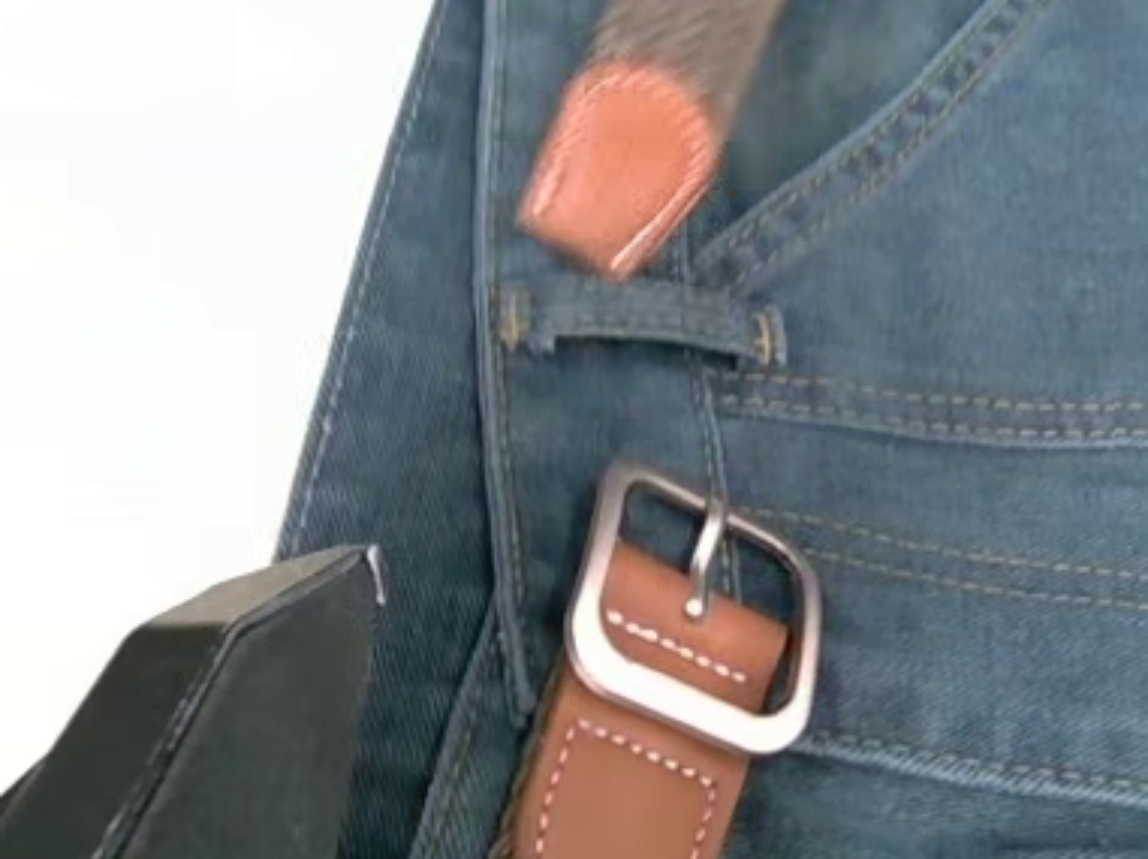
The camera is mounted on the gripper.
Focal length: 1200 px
| the silver buckle at 760,733 width across | 0.041m. |
